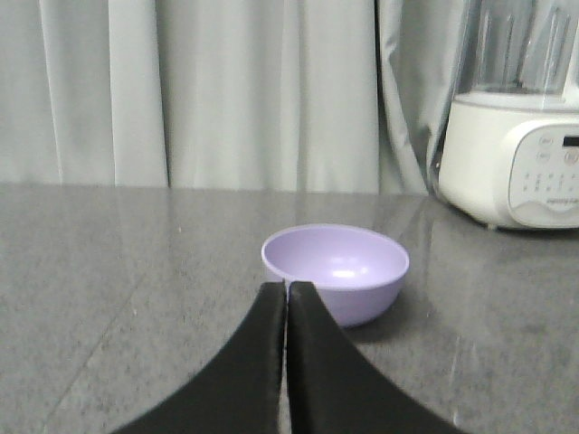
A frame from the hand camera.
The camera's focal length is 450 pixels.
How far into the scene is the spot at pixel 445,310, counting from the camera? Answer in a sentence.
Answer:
The spot at pixel 445,310 appears at a camera distance of 437 millimetres.
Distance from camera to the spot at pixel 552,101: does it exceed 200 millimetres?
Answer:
yep
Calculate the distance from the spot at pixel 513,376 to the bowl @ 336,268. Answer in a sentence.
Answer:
The straight-line distance between the spot at pixel 513,376 and the bowl @ 336,268 is 181 millimetres.
